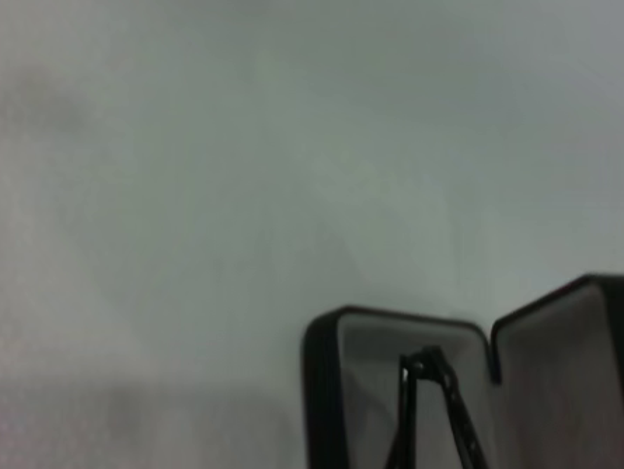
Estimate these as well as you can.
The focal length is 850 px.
Relative to the camera, pixel column 337, row 454 sits at a depth of 24.8cm.
Between pixel column 211, row 65 and pixel column 18, row 4, the one that lies farther from the camera is pixel column 211, row 65.
Between pixel column 236, row 392 and pixel column 422, row 267, the object deeper in the scene is pixel column 422, row 267.
